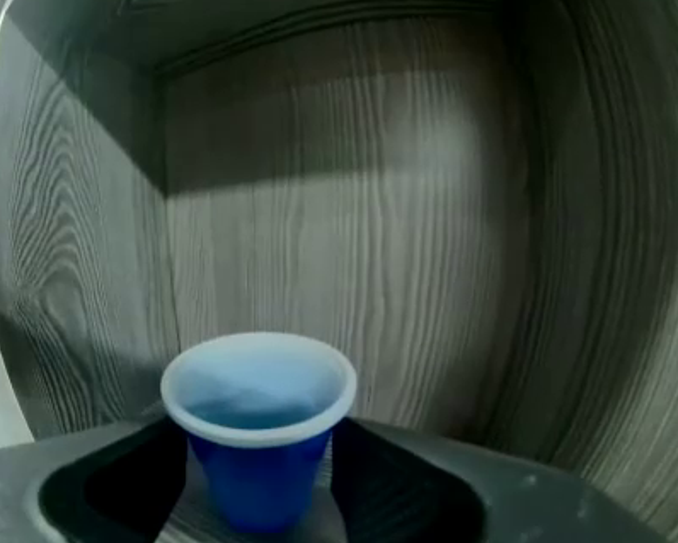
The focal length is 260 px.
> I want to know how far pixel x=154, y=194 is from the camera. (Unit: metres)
Approx. 0.152 m
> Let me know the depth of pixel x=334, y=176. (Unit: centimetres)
Approx. 14.6 cm
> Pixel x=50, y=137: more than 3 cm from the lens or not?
Yep
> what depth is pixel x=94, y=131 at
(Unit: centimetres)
Approx. 9.8 cm
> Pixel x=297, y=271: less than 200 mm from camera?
Yep
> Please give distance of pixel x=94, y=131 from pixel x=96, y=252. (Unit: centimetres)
Approx. 7.7 cm
